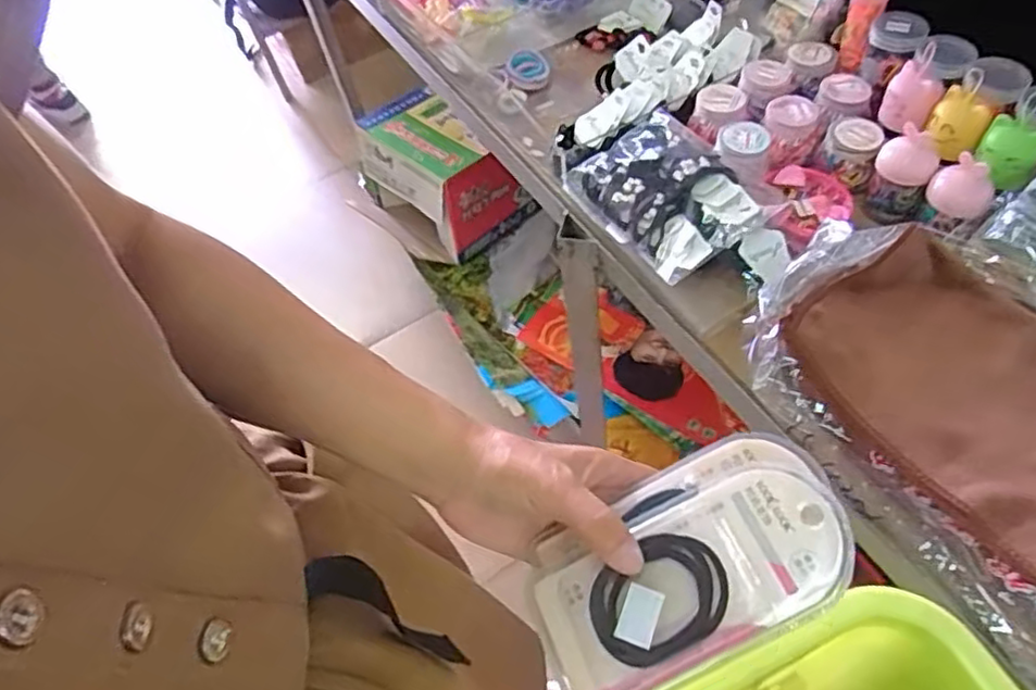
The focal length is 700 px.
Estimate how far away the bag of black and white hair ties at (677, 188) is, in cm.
69.6
